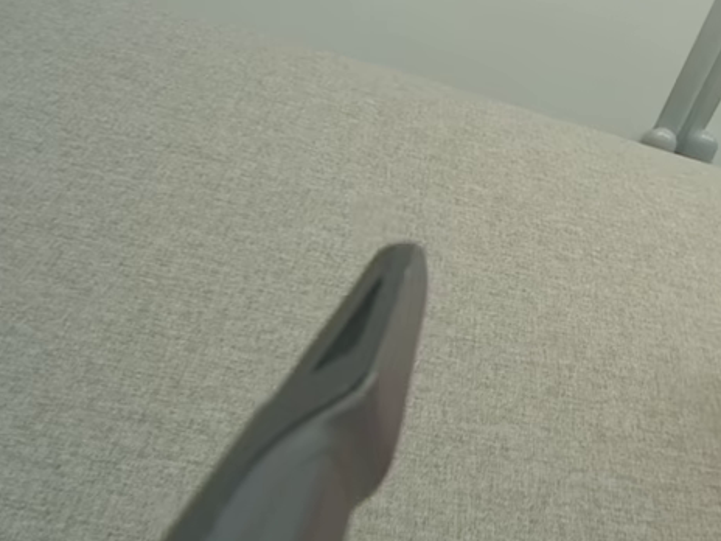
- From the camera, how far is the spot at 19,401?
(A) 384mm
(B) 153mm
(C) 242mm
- (C) 242mm
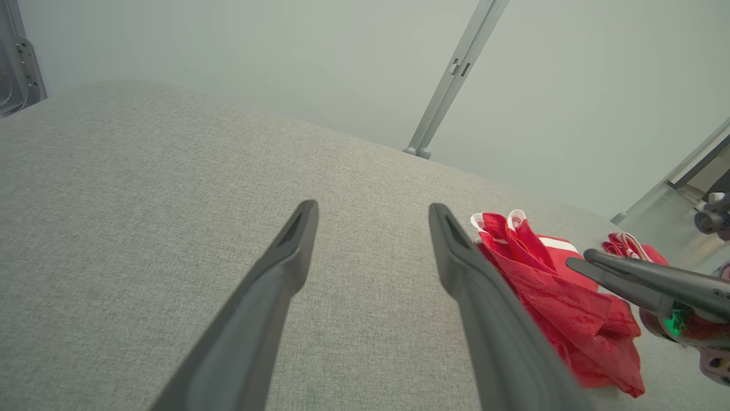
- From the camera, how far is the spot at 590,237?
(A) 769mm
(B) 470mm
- (B) 470mm
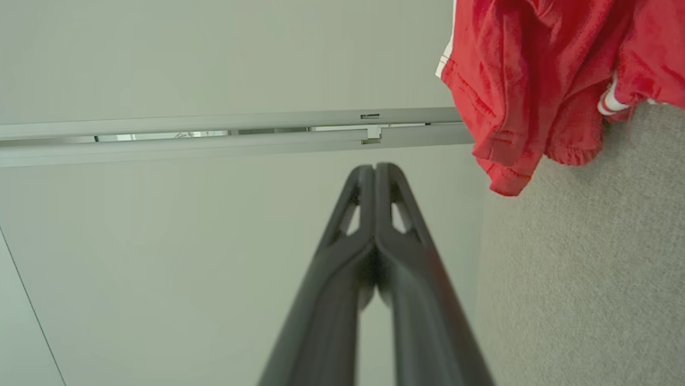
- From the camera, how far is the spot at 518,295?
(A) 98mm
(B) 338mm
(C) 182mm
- (B) 338mm
